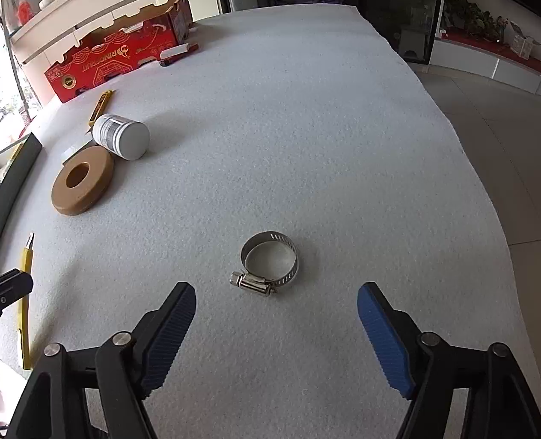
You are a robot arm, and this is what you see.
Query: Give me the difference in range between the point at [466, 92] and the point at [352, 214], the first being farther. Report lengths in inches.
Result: Approximately 37.9 inches
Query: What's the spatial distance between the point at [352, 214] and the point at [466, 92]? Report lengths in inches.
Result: Approximately 66.0 inches
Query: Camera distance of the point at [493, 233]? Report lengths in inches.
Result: Approximately 6.1 inches
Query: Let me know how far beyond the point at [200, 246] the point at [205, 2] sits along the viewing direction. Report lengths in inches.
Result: Approximately 22.9 inches
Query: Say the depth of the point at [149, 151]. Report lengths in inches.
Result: Approximately 9.6 inches
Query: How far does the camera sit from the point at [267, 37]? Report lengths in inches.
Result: Approximately 14.7 inches
